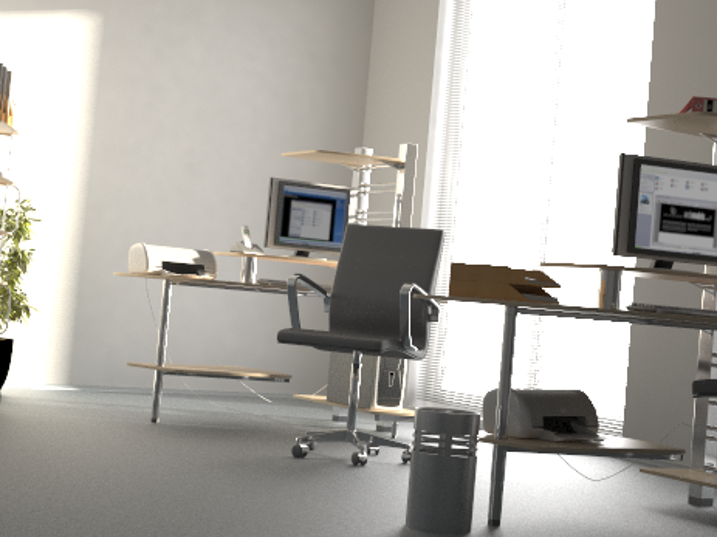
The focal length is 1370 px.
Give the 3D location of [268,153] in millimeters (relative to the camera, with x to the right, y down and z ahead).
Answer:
(-596, -761, 9097)

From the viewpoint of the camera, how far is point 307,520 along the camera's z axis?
14.0 ft

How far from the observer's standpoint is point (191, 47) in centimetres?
879

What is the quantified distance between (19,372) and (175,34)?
7.65 ft

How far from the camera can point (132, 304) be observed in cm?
862

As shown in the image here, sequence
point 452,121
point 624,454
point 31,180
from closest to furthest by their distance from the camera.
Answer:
point 624,454
point 31,180
point 452,121

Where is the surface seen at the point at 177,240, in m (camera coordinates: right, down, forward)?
(-1.16, -0.18, 8.77)

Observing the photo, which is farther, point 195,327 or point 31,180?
point 195,327

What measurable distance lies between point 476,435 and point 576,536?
483 mm

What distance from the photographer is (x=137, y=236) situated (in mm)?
8628

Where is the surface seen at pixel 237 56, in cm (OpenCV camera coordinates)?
(-79, -139, 896)

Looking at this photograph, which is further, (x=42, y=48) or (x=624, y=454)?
(x=42, y=48)

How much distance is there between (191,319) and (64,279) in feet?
2.91

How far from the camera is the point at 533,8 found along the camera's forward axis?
811 centimetres

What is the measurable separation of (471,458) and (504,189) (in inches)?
160

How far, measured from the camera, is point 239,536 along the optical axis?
3892mm

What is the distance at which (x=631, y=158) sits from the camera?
5.00 m

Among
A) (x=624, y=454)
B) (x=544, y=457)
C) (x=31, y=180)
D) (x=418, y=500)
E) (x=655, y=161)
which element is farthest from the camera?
(x=31, y=180)

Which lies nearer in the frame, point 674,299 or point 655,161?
point 655,161

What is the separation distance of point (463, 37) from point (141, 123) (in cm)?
210

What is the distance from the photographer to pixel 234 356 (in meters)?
9.01

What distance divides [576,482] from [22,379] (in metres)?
3.81

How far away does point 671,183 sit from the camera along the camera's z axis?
5045 mm
